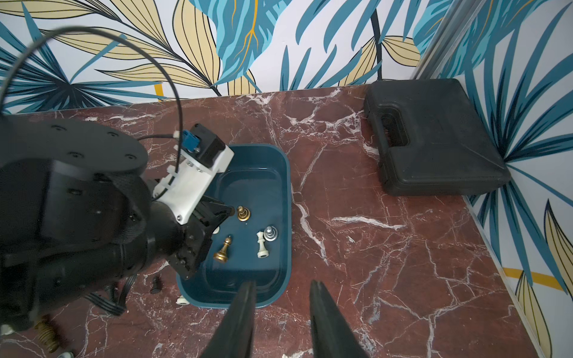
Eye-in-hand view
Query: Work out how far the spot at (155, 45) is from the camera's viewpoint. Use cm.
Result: 42.7 centimeters
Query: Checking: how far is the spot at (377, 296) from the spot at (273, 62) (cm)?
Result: 49.7 centimeters
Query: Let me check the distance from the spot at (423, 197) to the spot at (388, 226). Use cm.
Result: 9.4 centimeters
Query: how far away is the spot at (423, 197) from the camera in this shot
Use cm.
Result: 39.8 centimeters
